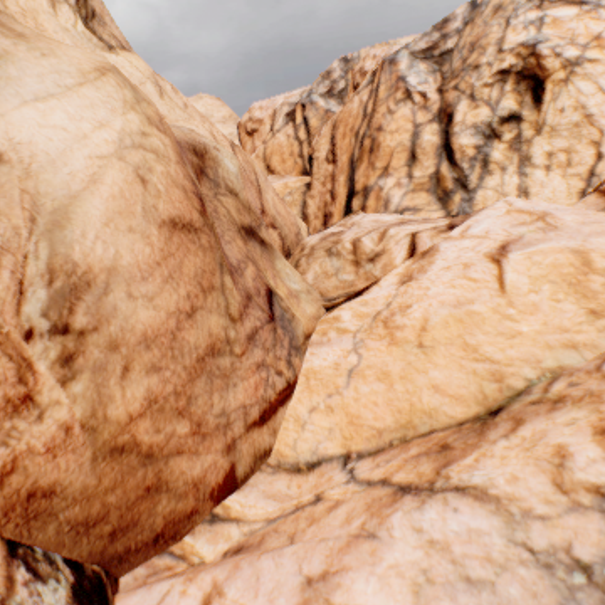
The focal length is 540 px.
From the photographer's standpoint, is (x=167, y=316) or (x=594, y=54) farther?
(x=594, y=54)

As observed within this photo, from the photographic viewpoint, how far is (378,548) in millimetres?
7080

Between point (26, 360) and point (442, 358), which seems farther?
point (442, 358)

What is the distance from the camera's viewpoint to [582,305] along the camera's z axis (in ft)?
30.9

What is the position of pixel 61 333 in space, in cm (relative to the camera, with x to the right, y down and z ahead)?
(-283, 33, 629)

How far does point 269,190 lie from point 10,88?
33.9 feet

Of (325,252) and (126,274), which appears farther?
(325,252)

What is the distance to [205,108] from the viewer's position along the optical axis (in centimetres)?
5760

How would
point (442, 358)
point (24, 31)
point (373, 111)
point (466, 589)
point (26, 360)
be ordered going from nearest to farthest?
1. point (26, 360)
2. point (466, 589)
3. point (24, 31)
4. point (442, 358)
5. point (373, 111)

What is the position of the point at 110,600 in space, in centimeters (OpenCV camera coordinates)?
(-240, 358, 722)

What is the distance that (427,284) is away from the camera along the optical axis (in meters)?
10.5

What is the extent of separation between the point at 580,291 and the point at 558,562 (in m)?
4.90

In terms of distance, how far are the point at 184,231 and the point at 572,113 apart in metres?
18.1

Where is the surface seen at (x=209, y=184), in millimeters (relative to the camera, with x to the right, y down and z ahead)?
(-1937, -2480, 10741)

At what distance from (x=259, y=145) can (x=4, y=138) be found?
41.6 m

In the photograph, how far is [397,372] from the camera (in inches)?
382

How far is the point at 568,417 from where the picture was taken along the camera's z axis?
7244 mm

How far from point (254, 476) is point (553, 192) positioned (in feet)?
54.1

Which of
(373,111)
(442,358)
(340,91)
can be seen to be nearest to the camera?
(442,358)

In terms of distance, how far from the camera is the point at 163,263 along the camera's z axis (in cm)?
736

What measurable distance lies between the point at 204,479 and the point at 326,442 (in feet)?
7.33

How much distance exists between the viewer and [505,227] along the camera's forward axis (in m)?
11.1

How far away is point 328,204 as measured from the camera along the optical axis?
30.8m
